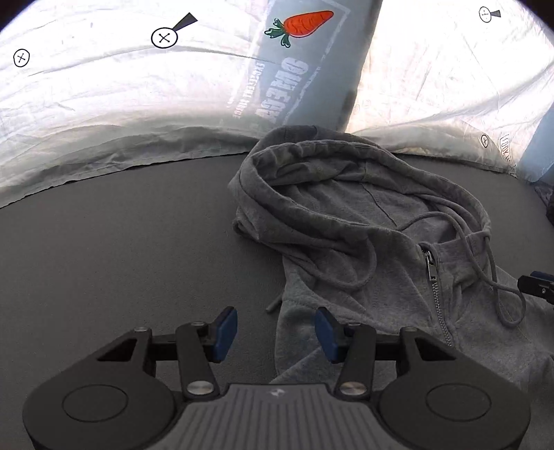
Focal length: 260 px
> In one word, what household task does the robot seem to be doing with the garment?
Folding
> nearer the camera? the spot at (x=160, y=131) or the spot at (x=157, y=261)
I'd say the spot at (x=157, y=261).
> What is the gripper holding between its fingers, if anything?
The gripper doesn't seem to be holding anything between its fingers.
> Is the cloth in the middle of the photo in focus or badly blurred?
It is in focus, with its folds clearly visible.
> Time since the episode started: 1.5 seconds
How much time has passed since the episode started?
1.5 seconds
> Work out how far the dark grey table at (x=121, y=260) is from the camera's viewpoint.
199 mm or so.
